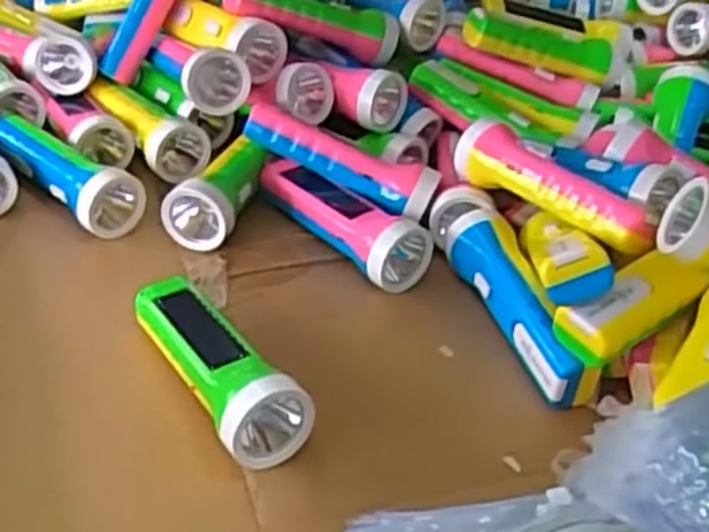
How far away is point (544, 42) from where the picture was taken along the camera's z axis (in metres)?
0.823

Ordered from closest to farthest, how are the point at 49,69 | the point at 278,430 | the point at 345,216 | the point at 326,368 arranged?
the point at 278,430, the point at 326,368, the point at 345,216, the point at 49,69

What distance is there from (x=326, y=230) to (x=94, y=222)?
0.183m

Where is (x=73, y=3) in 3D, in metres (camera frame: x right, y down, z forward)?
(-0.320, -0.298, 0.963)

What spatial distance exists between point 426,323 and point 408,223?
2.95 inches

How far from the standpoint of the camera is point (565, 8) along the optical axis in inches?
39.01

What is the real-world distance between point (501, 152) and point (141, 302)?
0.967 ft

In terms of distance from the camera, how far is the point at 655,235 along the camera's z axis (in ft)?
1.862

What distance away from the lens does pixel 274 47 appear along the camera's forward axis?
73.4 centimetres

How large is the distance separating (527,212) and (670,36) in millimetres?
342

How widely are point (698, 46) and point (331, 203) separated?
17.50 inches

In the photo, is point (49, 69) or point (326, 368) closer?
point (326, 368)

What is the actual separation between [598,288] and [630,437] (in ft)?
0.336

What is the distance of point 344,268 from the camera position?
647 millimetres

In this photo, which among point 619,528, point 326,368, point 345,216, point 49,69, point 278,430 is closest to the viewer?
point 619,528

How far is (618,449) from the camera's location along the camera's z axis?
1.486 feet

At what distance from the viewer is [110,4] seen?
95.2cm

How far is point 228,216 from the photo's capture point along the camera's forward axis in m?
0.653

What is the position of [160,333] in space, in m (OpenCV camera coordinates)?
(-0.130, 0.045, 0.577)

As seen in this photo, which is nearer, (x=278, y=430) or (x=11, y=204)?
(x=278, y=430)

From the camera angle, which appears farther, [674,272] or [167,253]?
[167,253]

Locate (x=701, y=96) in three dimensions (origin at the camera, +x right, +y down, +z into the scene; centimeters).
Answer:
(29.4, -14.4, 72.6)

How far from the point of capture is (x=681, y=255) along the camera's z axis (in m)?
0.533
